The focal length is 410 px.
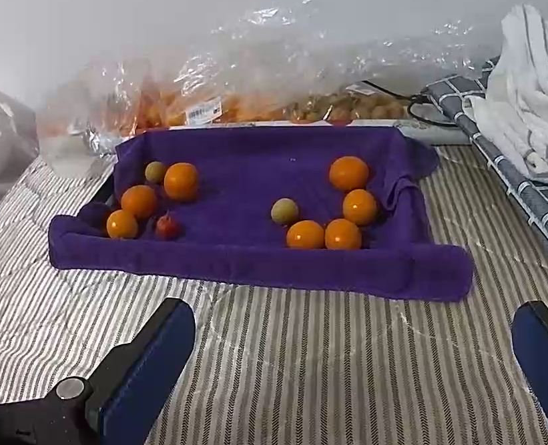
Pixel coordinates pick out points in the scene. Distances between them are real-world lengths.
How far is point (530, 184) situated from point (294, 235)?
0.23 metres

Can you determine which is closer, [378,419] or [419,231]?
[378,419]

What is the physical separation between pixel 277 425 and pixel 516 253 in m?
0.25

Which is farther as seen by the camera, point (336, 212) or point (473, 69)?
point (473, 69)

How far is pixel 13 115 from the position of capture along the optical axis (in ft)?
2.21

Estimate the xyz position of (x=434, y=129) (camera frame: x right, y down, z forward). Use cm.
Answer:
(19.2, -11.3, 46.0)

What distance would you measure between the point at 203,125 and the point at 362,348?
15.14 inches

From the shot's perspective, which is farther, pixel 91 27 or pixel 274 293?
pixel 91 27

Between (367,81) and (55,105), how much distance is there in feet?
1.56

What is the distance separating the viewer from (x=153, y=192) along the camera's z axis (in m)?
0.43

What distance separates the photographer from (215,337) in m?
0.32

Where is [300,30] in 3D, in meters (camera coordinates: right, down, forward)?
(0.028, -0.256, 0.508)

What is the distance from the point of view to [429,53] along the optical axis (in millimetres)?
437

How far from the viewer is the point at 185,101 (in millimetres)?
570

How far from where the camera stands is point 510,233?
0.34 m

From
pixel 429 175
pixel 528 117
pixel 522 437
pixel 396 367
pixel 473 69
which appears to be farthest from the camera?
pixel 473 69

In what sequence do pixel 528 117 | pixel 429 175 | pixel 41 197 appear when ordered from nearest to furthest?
pixel 528 117, pixel 429 175, pixel 41 197

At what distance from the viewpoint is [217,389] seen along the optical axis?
27.8cm

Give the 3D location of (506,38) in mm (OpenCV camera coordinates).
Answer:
(260, -212, 382)

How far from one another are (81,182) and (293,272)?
1.186 feet

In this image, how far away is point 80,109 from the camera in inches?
22.66

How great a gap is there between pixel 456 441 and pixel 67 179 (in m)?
0.56

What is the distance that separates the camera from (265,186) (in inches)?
17.67
